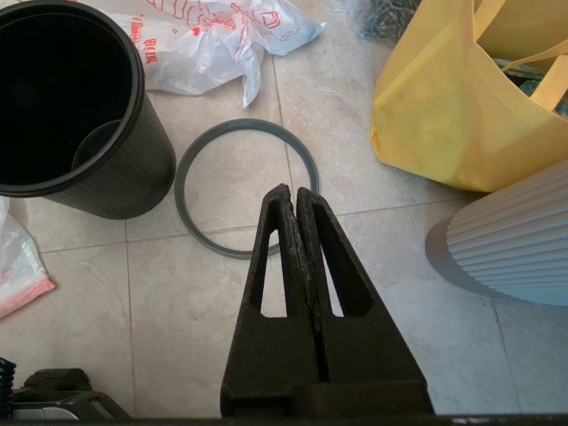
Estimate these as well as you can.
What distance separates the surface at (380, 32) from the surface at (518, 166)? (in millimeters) 396mm
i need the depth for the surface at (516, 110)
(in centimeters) 39.7cm
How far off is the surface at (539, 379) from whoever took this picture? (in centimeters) 63.1cm
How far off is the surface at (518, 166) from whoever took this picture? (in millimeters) 476mm
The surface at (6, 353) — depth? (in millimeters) 612mm
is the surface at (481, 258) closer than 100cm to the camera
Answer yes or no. Yes
